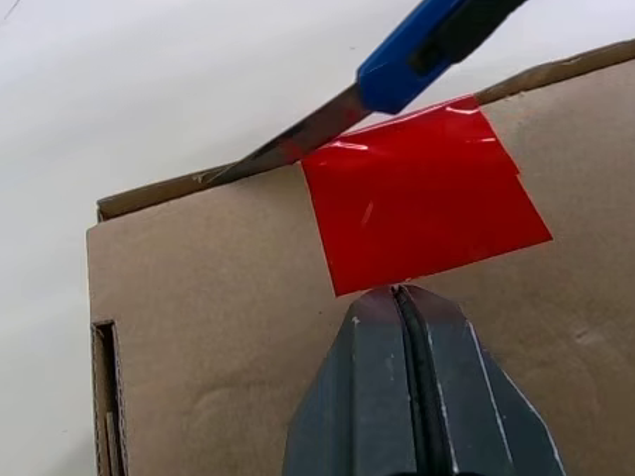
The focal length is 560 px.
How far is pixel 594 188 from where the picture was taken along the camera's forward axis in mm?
115

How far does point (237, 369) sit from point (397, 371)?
45 millimetres

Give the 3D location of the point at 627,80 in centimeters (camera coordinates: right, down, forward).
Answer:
(7.3, -3.7, 12.8)

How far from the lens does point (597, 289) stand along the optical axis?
0.101 m

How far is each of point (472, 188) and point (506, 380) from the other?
2.27 inches

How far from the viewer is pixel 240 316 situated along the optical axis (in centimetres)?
11.0

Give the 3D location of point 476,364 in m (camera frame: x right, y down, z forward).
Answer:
(0.020, 0.016, 0.067)

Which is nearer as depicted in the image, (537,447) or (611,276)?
(537,447)

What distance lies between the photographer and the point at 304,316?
107 mm

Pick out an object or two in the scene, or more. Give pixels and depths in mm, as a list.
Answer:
- cutter [475,6]: 102 mm

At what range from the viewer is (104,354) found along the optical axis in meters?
0.105

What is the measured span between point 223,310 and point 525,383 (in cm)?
5.9

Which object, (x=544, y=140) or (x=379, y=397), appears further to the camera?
(x=544, y=140)

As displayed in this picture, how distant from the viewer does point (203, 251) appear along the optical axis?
0.395 ft

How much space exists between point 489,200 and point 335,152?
0.034 m

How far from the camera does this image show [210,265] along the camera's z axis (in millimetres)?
119

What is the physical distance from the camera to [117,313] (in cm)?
11.1
